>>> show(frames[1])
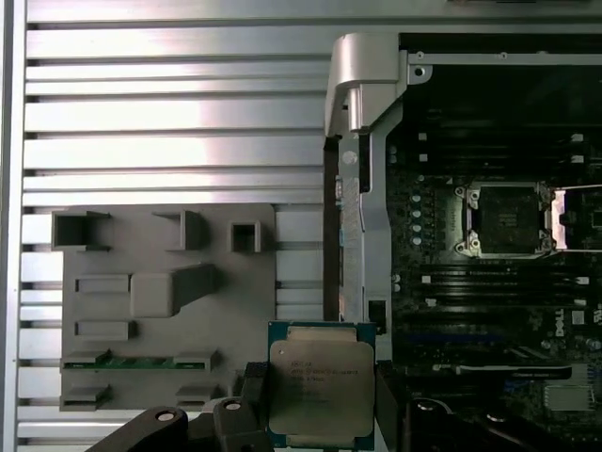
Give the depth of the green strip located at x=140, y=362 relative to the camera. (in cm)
Estimated at 36.4 centimetres.
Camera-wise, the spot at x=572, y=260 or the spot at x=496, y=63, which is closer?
The closer one is the spot at x=496, y=63.
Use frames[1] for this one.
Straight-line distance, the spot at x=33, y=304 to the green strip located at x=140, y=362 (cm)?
I get 13.6 centimetres.
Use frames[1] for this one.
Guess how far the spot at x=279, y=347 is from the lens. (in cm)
Looks like 15.2 centimetres.
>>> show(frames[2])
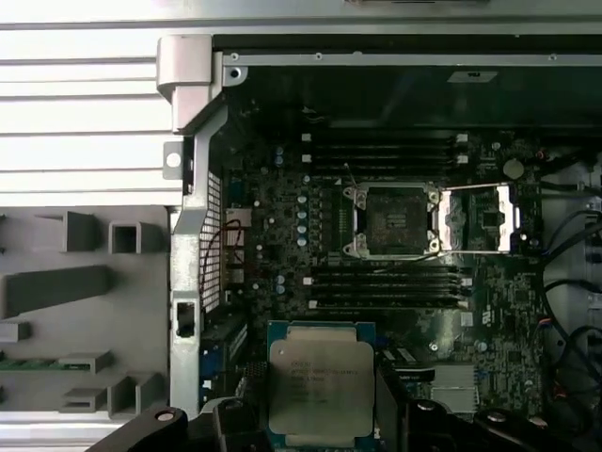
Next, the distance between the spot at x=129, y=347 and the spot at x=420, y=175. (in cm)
It's about 33.9 centimetres.
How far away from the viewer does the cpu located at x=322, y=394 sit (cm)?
15.0 centimetres.
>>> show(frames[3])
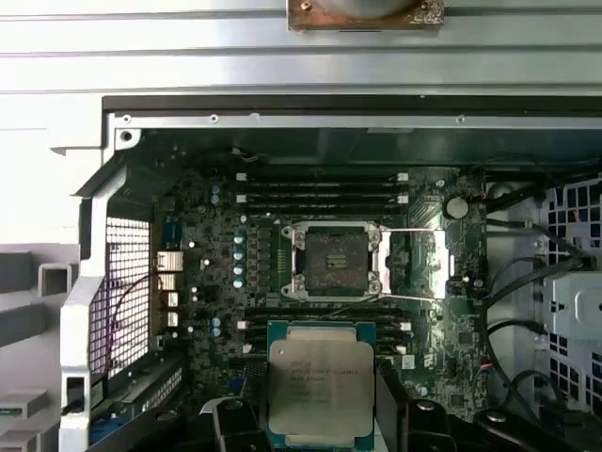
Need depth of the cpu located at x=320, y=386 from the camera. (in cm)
Somewhere near 15.1 centimetres.
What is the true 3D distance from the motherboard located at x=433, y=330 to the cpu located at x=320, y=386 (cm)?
Estimated: 23.6 centimetres.
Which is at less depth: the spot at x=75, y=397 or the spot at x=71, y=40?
The spot at x=75, y=397 is closer to the camera.
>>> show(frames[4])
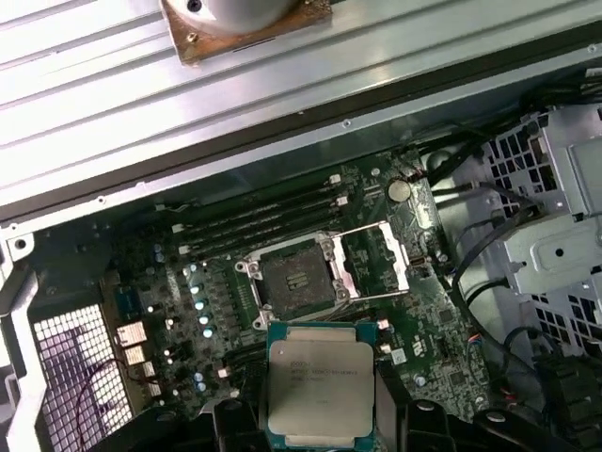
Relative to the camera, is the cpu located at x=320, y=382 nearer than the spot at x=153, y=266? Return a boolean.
True
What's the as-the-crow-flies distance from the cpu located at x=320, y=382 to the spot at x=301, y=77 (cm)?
Close to 30.9 centimetres.
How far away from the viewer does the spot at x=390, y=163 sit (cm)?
Depth: 34.7 centimetres.
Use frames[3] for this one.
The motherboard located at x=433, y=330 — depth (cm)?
The motherboard located at x=433, y=330 sits about 35.2 centimetres away.
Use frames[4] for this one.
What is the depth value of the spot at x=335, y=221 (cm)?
I'd say 34.6 centimetres.
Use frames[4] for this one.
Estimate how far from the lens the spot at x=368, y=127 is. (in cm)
20.4 centimetres.
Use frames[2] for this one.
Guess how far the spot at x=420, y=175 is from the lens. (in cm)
The depth is 36.4 centimetres.
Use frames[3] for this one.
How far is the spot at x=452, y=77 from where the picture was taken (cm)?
Roughly 38.1 centimetres.
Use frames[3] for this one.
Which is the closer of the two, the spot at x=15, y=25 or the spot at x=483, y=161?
the spot at x=483, y=161
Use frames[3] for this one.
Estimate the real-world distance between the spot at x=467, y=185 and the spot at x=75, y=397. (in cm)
I'd say 34.9 centimetres.
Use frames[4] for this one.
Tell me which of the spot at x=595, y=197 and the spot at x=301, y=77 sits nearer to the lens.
The spot at x=595, y=197 is nearer.
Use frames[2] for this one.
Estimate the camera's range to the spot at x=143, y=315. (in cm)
Around 37.8 centimetres.
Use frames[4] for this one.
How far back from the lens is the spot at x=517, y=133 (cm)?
About 29.9 centimetres from the camera.
